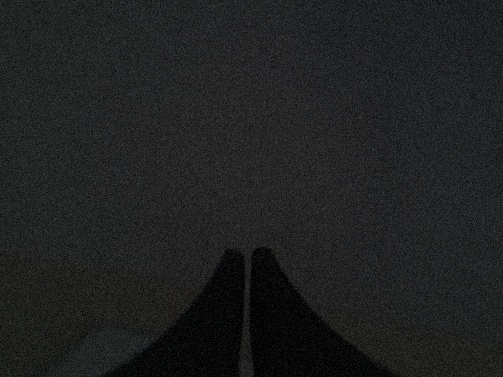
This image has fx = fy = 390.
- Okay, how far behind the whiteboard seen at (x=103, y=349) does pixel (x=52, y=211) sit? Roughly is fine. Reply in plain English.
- Roughly 24 cm farther from the camera.
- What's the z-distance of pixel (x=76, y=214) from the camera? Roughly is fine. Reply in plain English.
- Roughly 88 cm from the viewpoint.
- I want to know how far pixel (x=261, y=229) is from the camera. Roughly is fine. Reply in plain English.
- 74 cm or so.
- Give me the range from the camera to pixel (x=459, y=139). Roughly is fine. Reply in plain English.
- It's about 58 cm away.
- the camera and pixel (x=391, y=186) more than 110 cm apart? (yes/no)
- no
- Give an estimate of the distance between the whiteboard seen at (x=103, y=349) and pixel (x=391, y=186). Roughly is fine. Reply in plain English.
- Around 55 cm.
